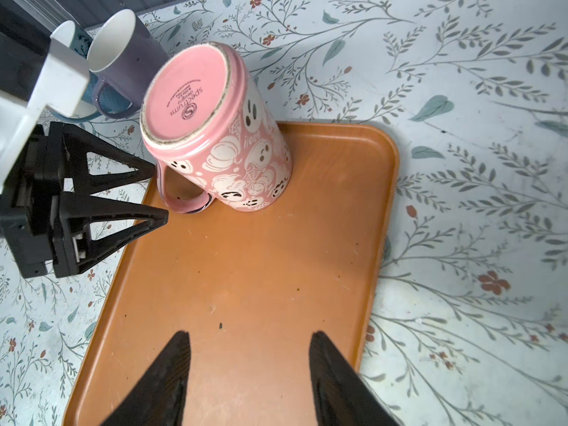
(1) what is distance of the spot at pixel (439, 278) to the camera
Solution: 7.5 inches
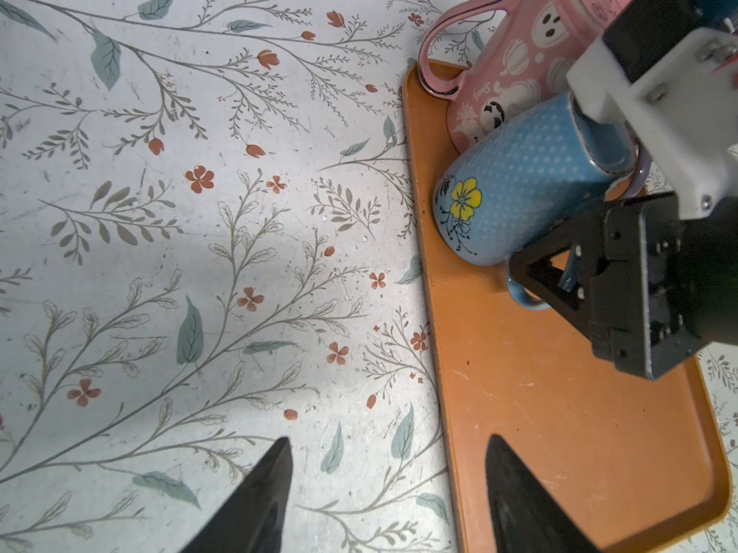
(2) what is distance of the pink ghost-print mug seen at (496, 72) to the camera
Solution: 8.0 inches
